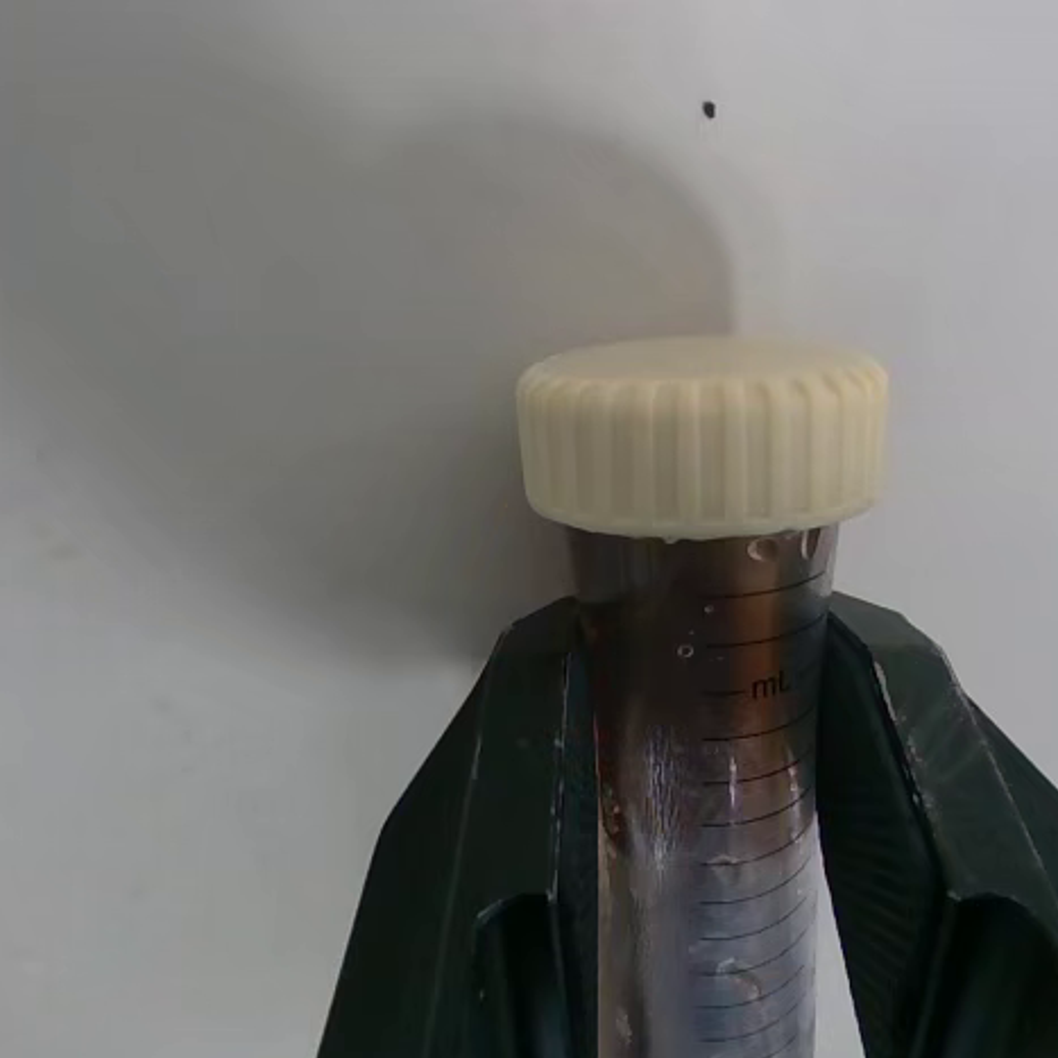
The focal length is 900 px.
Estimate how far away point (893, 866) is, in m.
0.07
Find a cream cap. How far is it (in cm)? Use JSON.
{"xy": [705, 438], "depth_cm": 7.0}
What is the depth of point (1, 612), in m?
0.09
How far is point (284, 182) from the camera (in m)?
0.08
